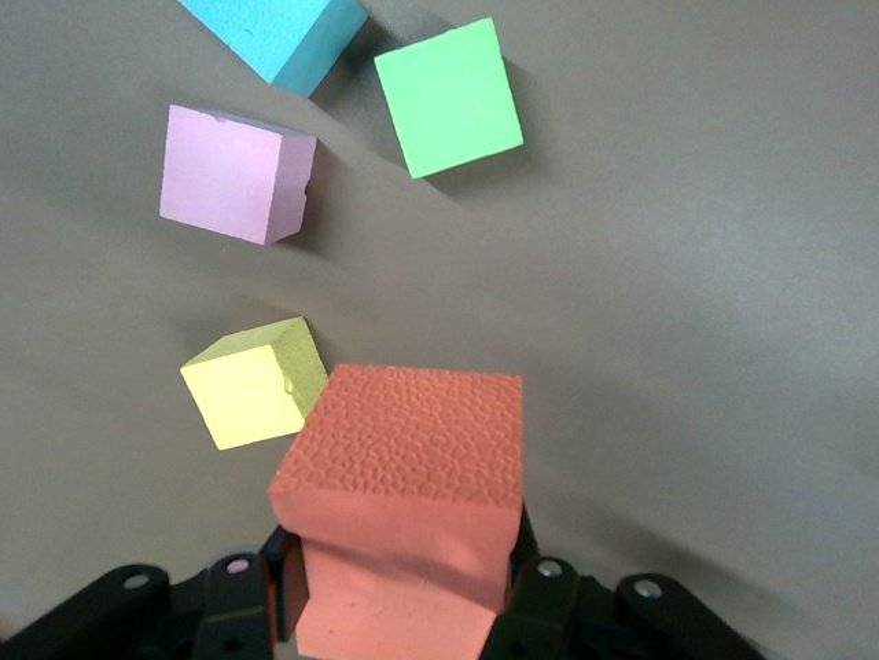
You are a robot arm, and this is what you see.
Is the breadth of the green block near (447, 85) smaller than 20 mm? Answer: Nope.
How wide is the pink block near (236, 178) from the gripper's point of view? Roughly is fine. Answer: 79 mm.
which one closer to camera, the yellow foam cube or the orange block near (398, 481)? Answer: The orange block.
How far off is the green block near (447, 85) from whoever took this picture? Roughly is fine. Answer: 259 mm.
